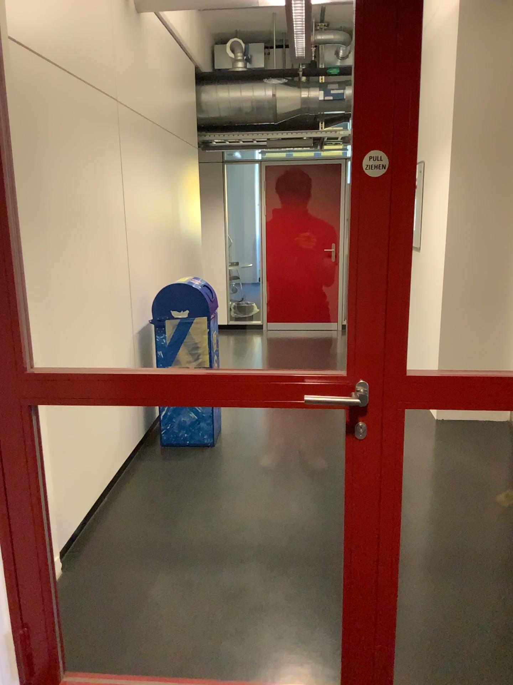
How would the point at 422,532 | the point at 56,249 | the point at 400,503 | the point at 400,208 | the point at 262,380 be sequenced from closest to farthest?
the point at 400,208 → the point at 262,380 → the point at 56,249 → the point at 422,532 → the point at 400,503

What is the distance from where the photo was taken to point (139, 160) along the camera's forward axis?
3.70 m

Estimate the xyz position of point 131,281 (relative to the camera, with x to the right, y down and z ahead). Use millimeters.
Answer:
(-797, -374, 3574)

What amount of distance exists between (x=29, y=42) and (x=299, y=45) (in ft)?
6.88

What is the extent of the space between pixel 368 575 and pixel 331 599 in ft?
2.48

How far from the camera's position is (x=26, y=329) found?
153 centimetres

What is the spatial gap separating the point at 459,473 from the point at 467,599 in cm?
111

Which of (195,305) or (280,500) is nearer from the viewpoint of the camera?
(280,500)

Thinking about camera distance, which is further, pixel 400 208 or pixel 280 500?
pixel 280 500

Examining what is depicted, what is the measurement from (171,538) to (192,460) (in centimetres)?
90

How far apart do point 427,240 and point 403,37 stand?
329cm

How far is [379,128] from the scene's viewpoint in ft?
4.36

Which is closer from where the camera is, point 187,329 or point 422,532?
point 422,532

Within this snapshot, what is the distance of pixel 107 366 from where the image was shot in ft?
9.87

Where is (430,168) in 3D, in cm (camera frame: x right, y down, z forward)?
(130, -129, 427)

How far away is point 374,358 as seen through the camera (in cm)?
145

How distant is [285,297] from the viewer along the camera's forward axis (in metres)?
3.23

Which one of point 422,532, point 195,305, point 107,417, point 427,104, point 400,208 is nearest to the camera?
point 400,208

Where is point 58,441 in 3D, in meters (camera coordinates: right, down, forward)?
(-0.87, 0.44, 2.49)

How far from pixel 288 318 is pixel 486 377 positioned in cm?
184

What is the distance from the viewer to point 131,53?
3.54 meters

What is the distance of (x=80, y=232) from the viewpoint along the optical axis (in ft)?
8.89

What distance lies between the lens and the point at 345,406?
4.75ft
